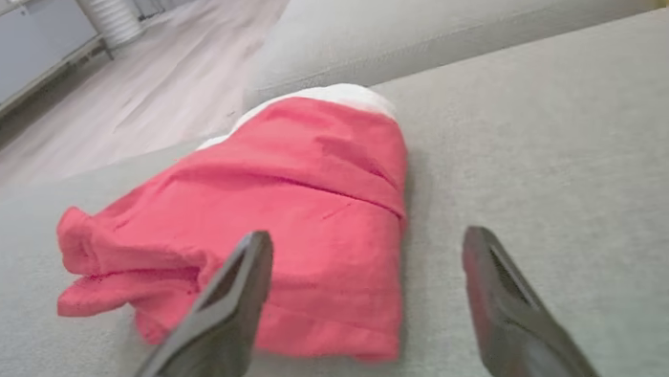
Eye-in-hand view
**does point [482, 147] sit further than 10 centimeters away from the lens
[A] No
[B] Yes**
[B] Yes

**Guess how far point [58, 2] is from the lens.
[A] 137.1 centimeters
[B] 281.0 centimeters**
[B] 281.0 centimeters

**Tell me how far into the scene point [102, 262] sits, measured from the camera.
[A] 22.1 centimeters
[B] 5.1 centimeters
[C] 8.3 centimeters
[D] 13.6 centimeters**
[A] 22.1 centimeters

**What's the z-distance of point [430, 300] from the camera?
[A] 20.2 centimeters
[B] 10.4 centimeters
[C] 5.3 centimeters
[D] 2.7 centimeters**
[A] 20.2 centimeters

